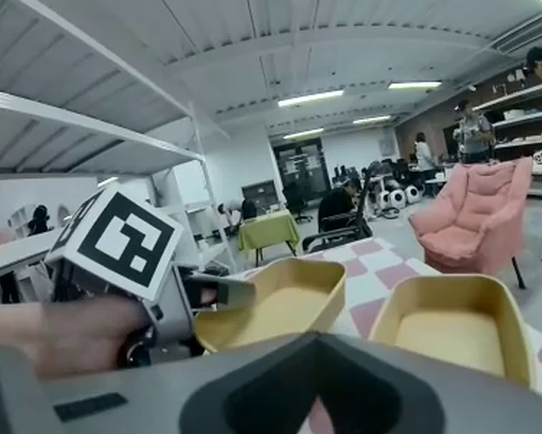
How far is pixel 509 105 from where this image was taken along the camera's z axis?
239.0cm

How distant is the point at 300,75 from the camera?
3.617 meters

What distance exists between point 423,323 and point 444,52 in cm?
494.5

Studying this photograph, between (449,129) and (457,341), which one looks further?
(449,129)

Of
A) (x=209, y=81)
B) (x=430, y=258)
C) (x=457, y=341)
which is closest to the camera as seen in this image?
(x=457, y=341)

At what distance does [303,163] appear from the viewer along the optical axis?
556.1 cm

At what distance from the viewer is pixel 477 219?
3.455 feet

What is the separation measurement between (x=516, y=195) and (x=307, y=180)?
4917 mm

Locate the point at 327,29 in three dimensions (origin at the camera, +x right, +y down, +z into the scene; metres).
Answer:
(0.620, -2.503, 2.352)

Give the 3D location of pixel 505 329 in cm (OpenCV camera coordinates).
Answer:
(19.6, 9.7, 10.6)

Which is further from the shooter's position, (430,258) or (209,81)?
(209,81)

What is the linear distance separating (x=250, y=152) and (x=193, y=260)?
13.717 ft

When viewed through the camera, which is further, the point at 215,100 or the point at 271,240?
the point at 215,100

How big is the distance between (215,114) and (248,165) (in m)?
1.430

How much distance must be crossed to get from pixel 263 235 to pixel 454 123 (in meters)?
5.115

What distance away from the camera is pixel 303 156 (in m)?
5.542

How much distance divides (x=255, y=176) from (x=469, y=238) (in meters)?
4.916

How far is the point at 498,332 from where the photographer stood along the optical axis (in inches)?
4.70

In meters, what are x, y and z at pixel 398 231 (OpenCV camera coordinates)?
(1.910, 0.205, 2.912)

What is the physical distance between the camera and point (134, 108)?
1563 mm

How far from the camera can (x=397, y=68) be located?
3441mm

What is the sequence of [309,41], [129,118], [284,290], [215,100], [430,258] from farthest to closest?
1. [215,100]
2. [309,41]
3. [129,118]
4. [430,258]
5. [284,290]

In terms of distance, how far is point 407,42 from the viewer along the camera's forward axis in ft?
7.811
